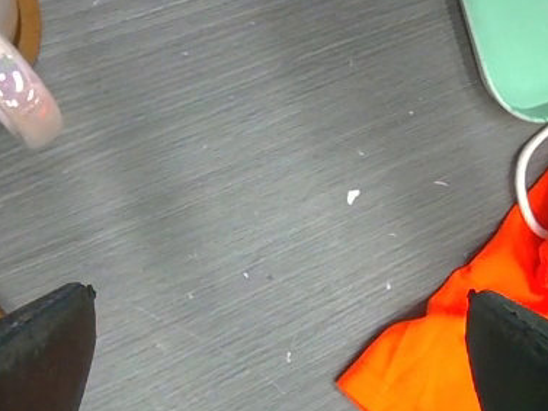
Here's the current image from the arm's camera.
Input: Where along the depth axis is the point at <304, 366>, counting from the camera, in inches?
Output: 15.1
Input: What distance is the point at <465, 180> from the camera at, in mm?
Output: 418
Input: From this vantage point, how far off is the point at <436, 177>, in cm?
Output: 41.1
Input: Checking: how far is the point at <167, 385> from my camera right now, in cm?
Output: 35.6
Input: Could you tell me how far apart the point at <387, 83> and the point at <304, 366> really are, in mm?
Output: 185
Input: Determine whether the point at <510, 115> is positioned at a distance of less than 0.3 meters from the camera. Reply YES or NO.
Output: NO.
